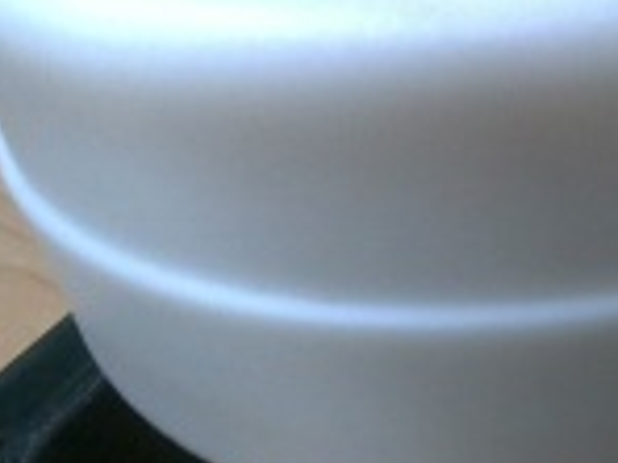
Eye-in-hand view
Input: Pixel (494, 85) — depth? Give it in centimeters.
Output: approx. 4.0 centimeters
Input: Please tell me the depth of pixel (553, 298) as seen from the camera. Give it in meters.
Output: approx. 0.044 meters
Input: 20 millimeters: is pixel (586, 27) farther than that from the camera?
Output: yes
